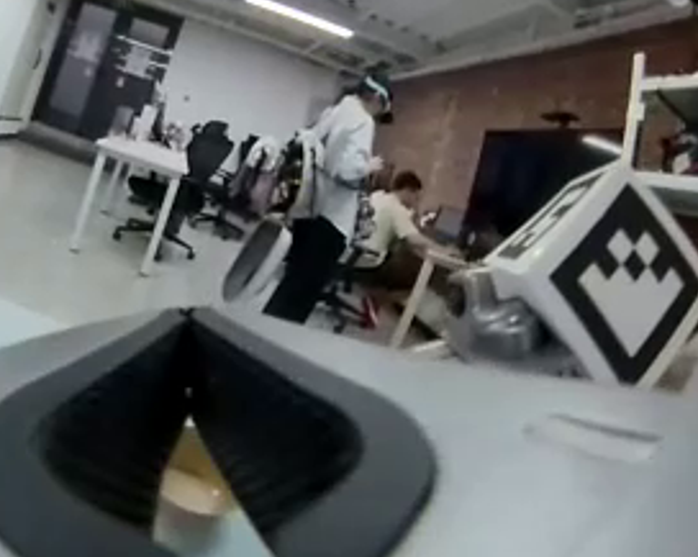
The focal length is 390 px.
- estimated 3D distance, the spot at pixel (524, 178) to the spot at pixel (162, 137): 9.8 feet
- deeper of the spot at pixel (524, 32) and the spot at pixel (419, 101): the spot at pixel (419, 101)
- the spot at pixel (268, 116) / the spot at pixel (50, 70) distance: 9.6 feet
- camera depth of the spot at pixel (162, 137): 10.4 feet
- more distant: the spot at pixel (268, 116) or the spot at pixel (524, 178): the spot at pixel (268, 116)
